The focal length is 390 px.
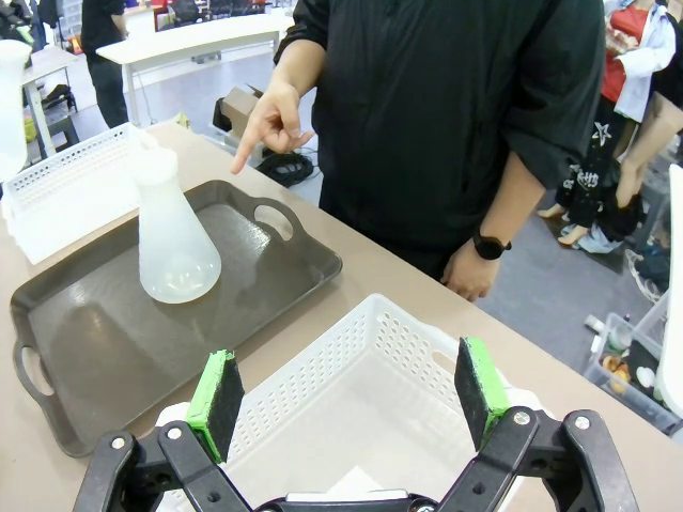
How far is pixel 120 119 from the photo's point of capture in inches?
76.76

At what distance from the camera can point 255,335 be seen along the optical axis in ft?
1.370

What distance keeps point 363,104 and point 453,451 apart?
0.467 m

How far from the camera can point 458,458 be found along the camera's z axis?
0.332 m

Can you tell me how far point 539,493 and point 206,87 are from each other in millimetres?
4001

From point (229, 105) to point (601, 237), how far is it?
7.777ft

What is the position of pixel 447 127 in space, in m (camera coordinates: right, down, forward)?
(0.143, -0.175, 0.494)

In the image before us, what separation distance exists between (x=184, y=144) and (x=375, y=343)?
1.989 ft

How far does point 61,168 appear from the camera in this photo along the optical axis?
0.584 metres

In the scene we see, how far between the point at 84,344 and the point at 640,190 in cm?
256.0

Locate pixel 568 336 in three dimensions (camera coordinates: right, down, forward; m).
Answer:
(1.057, 0.369, 1.567)

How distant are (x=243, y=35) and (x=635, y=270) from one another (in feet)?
8.730

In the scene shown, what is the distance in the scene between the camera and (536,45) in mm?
389

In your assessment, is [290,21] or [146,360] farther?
[290,21]

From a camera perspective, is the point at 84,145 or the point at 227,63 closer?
the point at 84,145

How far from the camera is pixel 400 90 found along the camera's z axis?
48.8cm

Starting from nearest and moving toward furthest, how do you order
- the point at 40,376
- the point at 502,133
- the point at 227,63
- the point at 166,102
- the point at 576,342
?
the point at 40,376 < the point at 502,133 < the point at 576,342 < the point at 166,102 < the point at 227,63

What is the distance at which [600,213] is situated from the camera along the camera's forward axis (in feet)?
6.280

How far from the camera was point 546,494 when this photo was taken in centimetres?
29.6

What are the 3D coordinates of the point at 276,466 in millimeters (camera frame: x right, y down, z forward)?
(-60, 193, 317)

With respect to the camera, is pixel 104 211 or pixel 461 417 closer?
pixel 461 417

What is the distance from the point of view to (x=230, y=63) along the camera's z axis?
4.158 meters

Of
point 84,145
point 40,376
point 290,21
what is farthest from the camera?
point 290,21
